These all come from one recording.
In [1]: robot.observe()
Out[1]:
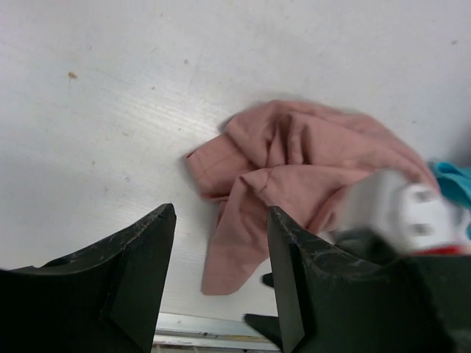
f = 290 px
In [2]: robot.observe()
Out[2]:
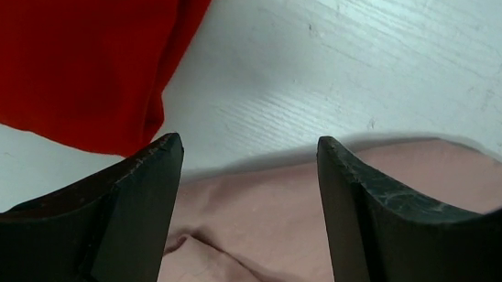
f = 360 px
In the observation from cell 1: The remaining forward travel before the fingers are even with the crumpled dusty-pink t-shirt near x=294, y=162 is 0.130 m.
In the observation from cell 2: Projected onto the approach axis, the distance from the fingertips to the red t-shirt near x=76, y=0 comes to 0.045 m.
